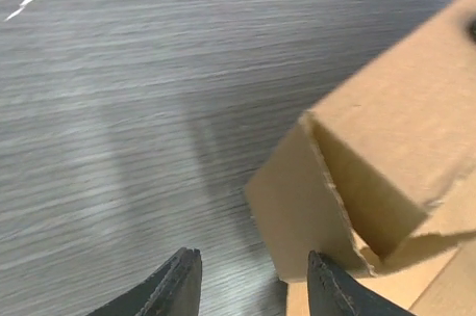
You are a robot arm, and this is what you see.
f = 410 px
Operator: distance left right from fingers to the box seen at (390, 177) (inches)?
Robot: 1.6 inches to the right.
Operator: How much distance separates the camera from the box seen at (390, 177) (inches)?
Robot: About 4.7 inches.
